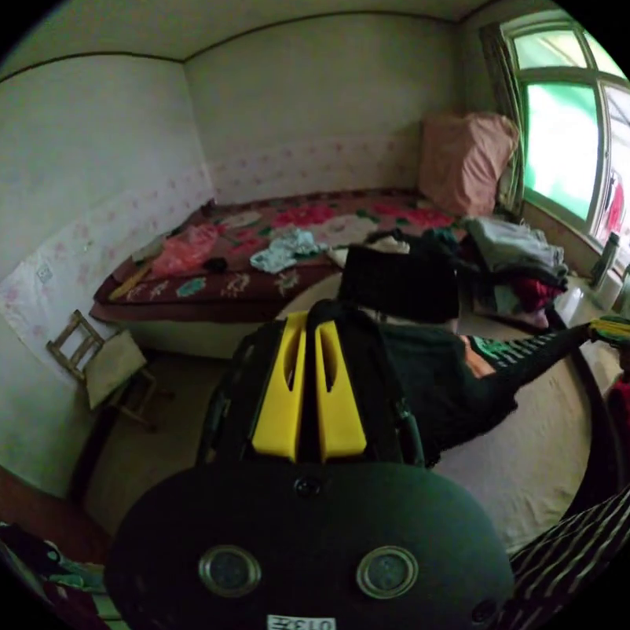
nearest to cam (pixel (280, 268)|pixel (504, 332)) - Pixel (504, 332)
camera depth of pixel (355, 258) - 69 cm
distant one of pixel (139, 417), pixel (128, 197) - Pixel (128, 197)
